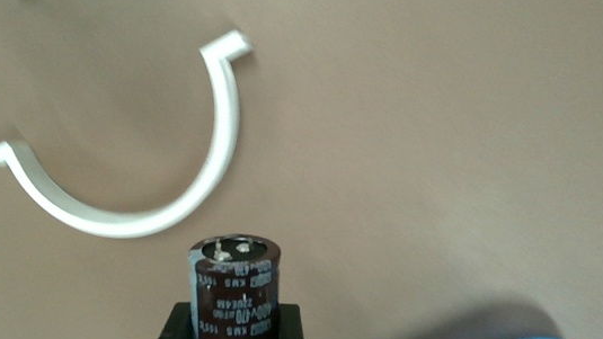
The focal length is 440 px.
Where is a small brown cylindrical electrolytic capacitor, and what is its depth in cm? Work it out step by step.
Pixel: (235, 267)
Edges: (193, 317), (278, 317)
Size in pixels = 278 - 193 = 85 px
Physical size ≈ 2.8 cm
Depth = focal length · physical size / size in pixels = 440 · 2.8 / 85 = 14.5 cm
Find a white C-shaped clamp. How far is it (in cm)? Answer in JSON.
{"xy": [15, 154], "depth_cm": 29.3}
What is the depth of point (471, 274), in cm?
29.2
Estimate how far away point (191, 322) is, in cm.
15.5
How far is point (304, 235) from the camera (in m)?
0.30
